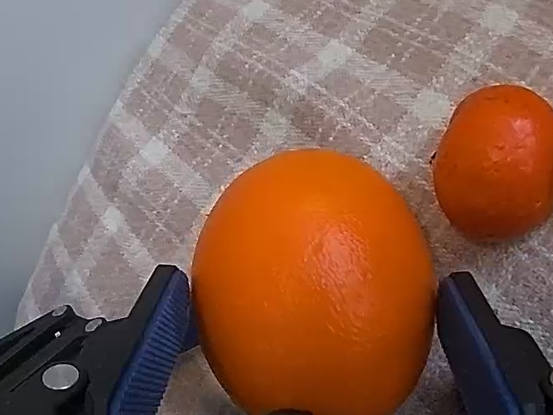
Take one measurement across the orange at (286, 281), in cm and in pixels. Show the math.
Actual size ≈ 5.8 cm
Opposite edges: (193, 260), (432, 315)
Size in pixels = √((432 - 193)² + (315 - 260)²) = 245 px
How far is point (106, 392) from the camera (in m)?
0.072
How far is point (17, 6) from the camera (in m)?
0.205
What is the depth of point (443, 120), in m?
0.159
